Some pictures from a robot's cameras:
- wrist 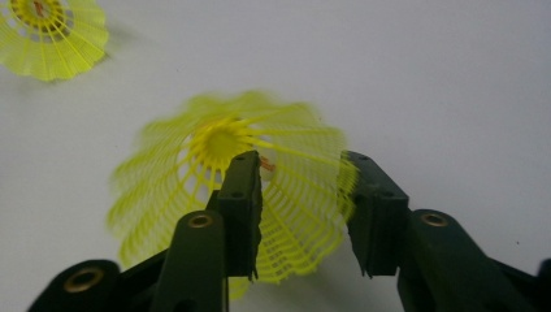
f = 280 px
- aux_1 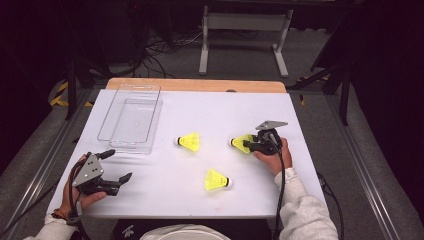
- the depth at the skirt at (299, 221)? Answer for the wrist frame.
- about 10.4 cm
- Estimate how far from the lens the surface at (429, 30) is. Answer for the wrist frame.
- about 18.5 cm
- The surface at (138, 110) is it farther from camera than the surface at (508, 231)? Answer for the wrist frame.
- yes
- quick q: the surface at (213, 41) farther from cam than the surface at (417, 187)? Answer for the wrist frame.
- yes
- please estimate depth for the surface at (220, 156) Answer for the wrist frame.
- about 13.2 cm
